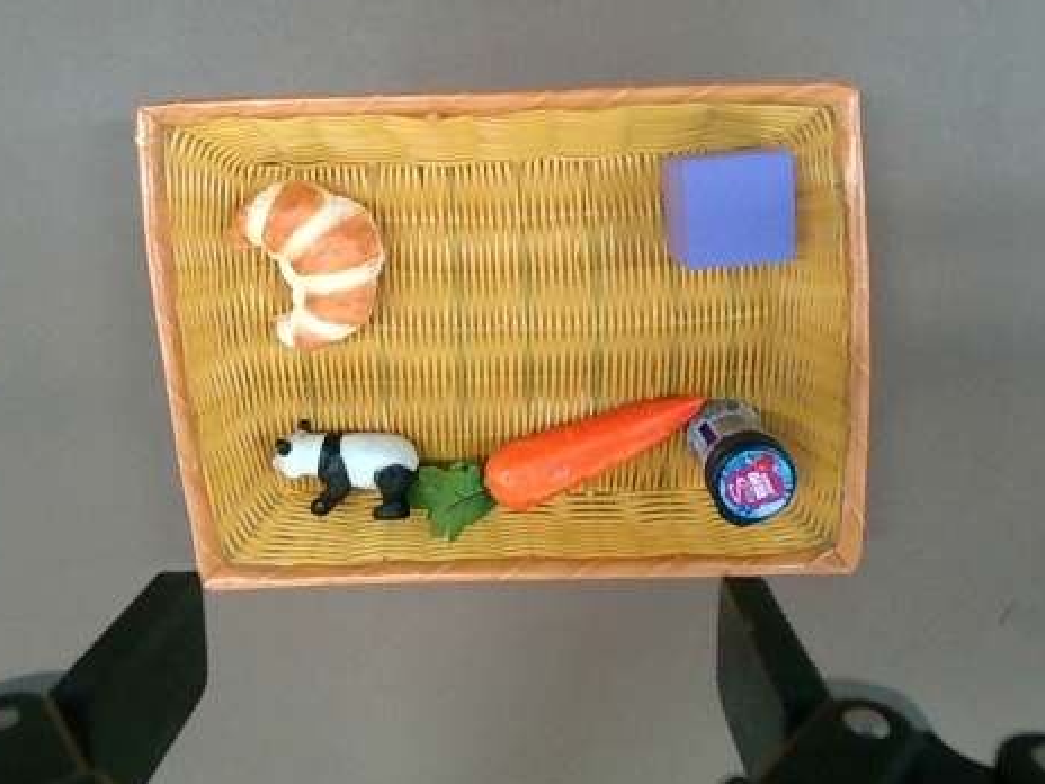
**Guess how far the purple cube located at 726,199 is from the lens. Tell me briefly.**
The purple cube located at 726,199 sits 0.476m from the camera.

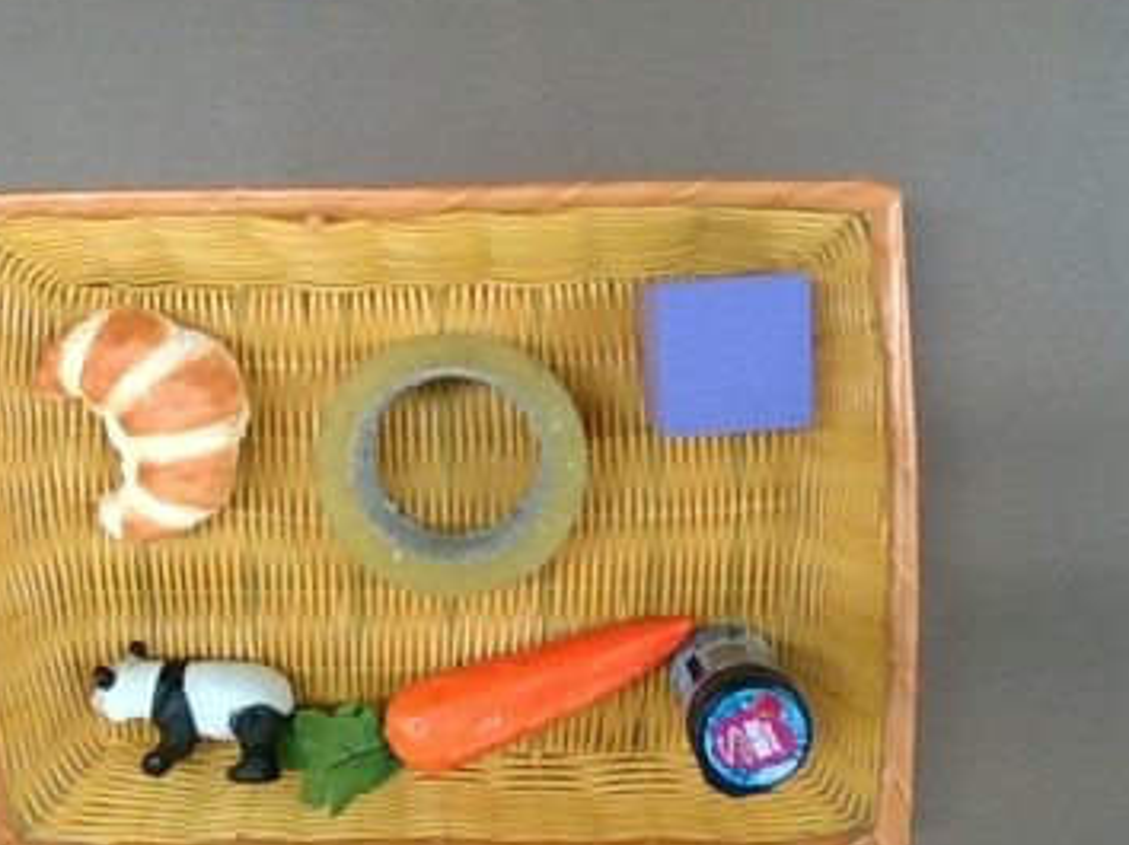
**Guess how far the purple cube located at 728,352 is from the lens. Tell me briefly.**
The purple cube located at 728,352 sits 0.487m from the camera.

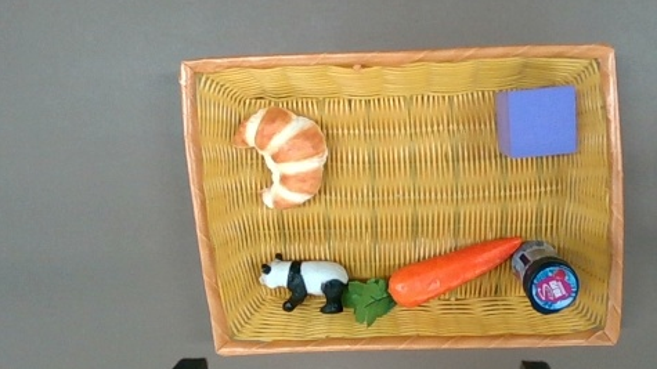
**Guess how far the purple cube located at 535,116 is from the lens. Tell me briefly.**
The purple cube located at 535,116 sits 0.483m from the camera.

